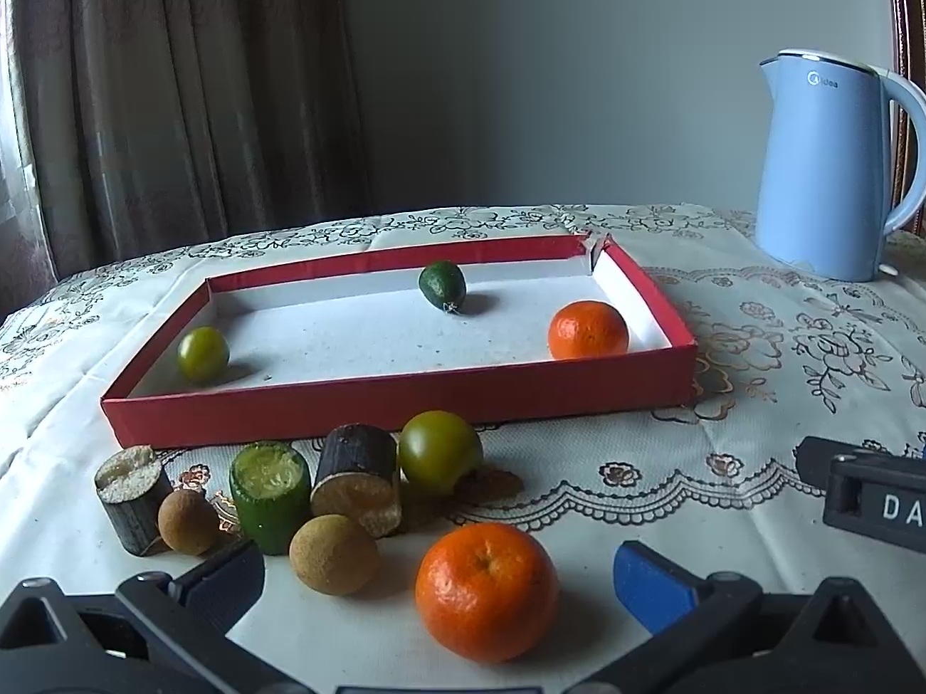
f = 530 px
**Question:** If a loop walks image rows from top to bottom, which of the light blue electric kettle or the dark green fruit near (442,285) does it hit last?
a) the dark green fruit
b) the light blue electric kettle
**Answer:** a) the dark green fruit

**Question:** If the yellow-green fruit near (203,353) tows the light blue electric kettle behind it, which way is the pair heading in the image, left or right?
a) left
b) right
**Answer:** a) left

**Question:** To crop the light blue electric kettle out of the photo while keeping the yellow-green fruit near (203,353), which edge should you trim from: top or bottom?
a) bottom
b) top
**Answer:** b) top

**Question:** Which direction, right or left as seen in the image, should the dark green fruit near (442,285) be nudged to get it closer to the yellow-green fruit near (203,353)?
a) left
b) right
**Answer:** a) left

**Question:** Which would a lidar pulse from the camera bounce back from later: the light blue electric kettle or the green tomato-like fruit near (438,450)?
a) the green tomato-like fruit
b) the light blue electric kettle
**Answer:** b) the light blue electric kettle

